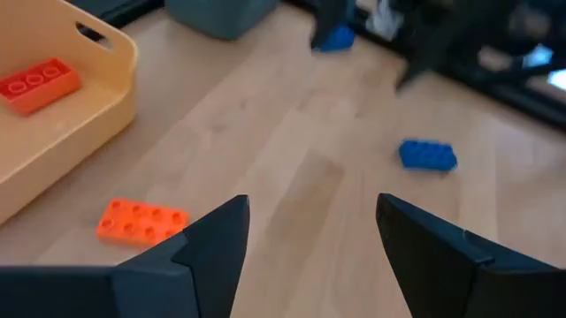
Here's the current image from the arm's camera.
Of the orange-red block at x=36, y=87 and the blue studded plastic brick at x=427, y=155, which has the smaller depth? The orange-red block.
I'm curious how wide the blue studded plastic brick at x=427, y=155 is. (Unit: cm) ~3.5 centimetres.
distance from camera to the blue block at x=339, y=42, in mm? ~450 millimetres.
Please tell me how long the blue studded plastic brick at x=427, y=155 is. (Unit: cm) ~6.9 centimetres.
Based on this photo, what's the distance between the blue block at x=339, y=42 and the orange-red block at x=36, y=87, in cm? ~38.7 centimetres.
